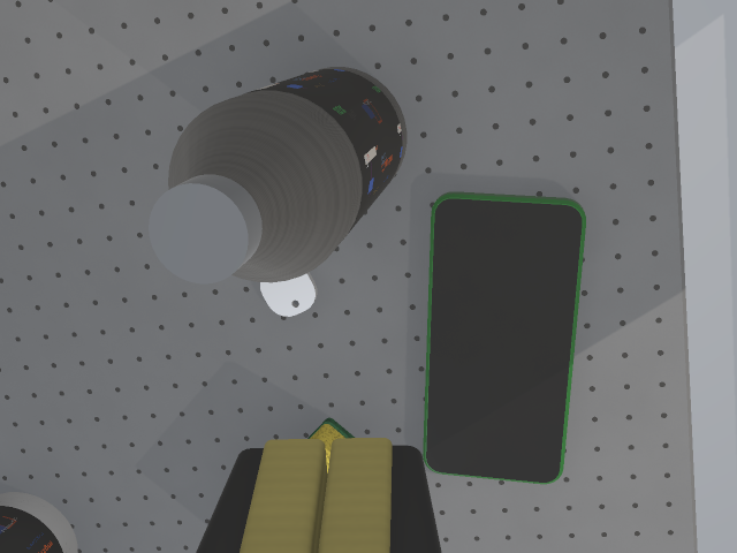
Question: Along the viewing direction, how far away is the bottle at (276, 177)?
Answer: In camera coordinates, the bottle at (276, 177) has a depth of 10.7in.

Question: How far is the phone at (501, 334) located from the bottle at (276, 177)?
Answer: The estimated distance from the bottle at (276, 177) to the phone at (501, 334) is 7.7in.

Question: What depth would a depth sensor at the camera report for the phone at (501, 334)?
Answer: From the viewpoint of this photo, the phone at (501, 334) is 16.9in away.

Question: nearer the camera? the spot at pixel (286, 252) or the spot at pixel (24, 57)
Answer: Looking at the spot at pixel (286, 252) and the spot at pixel (24, 57), what sits nearer the lens is the spot at pixel (286, 252).

Question: Estimate, in the real 3D scene, the distance from the spot at pixel (24, 57) to the spot at pixel (89, 365).
Answer: The spot at pixel (24, 57) and the spot at pixel (89, 365) are 6.7in apart.

Question: Camera distance of the key at (288, 294)?
Answer: The range from the camera to the key at (288, 294) is 17.7in.

